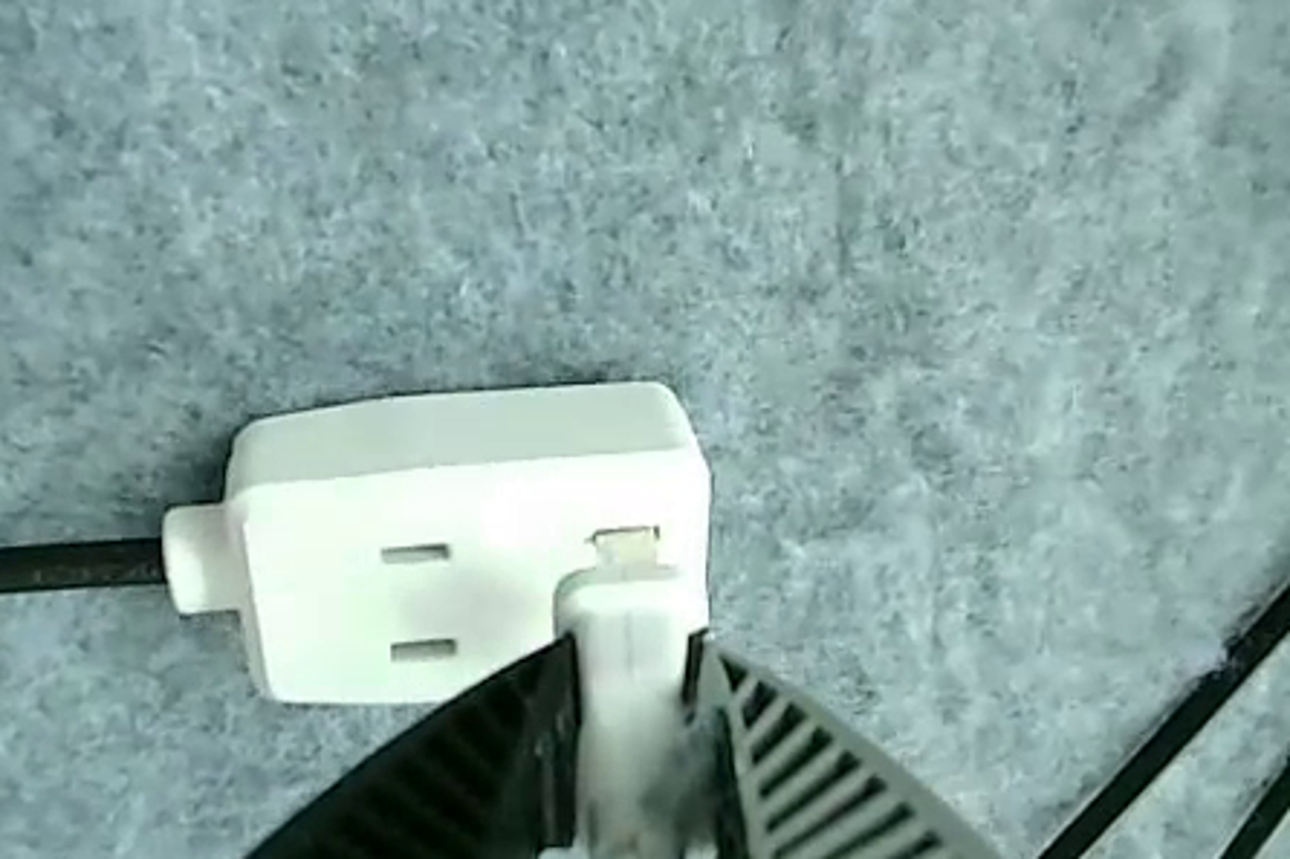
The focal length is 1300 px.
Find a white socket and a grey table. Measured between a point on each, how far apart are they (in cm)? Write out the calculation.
White socket: pixel (409, 487), depth: about 13.2 cm
Grey table: pixel (1042, 154), depth: about 15.4 cm
Gap in the image plane: about 8.1 cm
Depth gap = 15.4 - 13.2 = 2.2 cm
Straight-line distance = sqrt(gap in the image plane^2 + depth gap^2) = sqrt(8.1^2 + 2.2^2) = 8.4 cm
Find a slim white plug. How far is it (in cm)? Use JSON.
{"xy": [631, 805], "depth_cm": 12.1}
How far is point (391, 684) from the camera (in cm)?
14.1
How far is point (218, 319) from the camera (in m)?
0.135
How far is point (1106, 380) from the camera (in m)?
0.173
